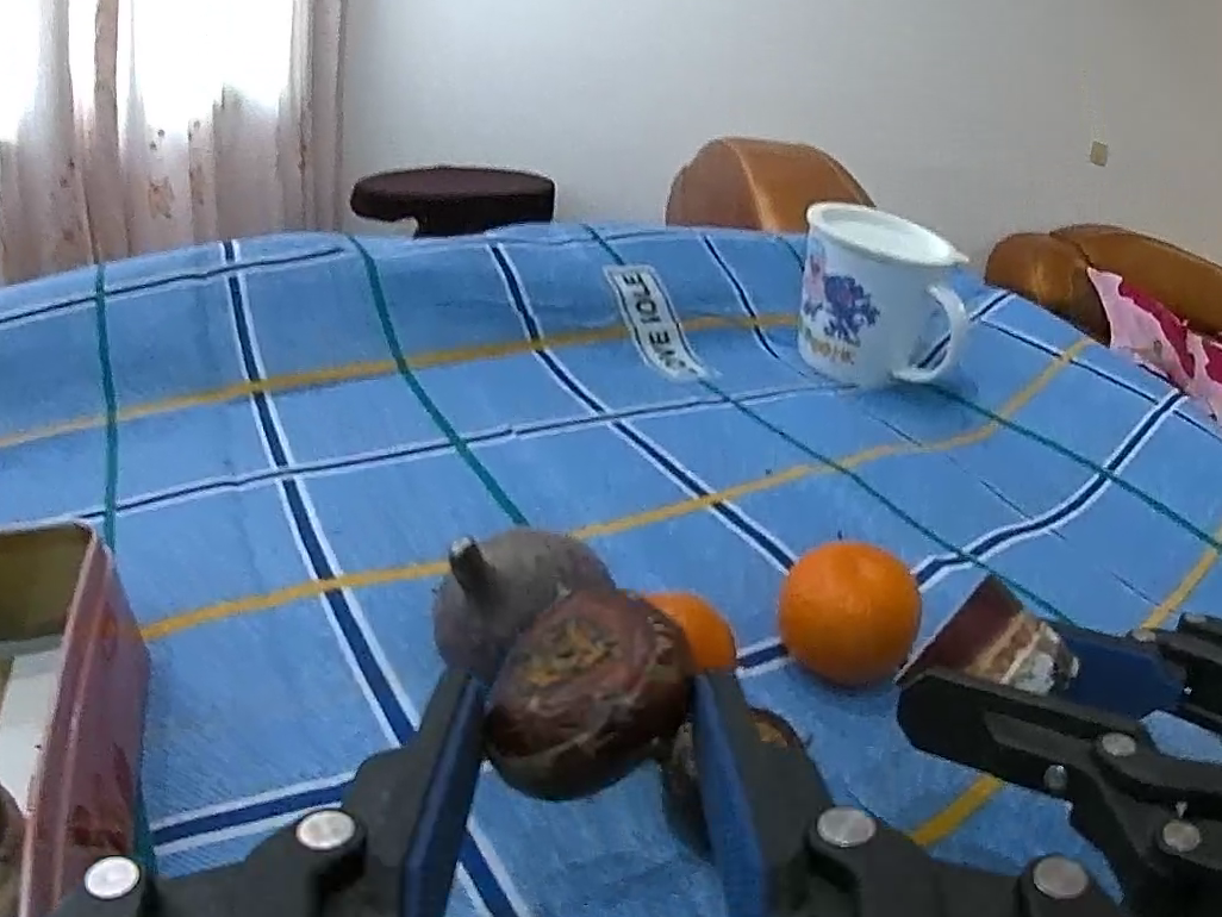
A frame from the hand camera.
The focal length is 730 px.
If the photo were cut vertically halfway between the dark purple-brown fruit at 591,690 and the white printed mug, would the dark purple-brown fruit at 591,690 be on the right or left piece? left
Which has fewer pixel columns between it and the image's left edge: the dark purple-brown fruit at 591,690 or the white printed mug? the dark purple-brown fruit
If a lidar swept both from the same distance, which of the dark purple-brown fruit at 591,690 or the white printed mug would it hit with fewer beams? the dark purple-brown fruit
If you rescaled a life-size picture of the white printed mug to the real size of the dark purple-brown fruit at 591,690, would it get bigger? no
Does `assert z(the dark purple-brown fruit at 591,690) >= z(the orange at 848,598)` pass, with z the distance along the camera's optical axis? no
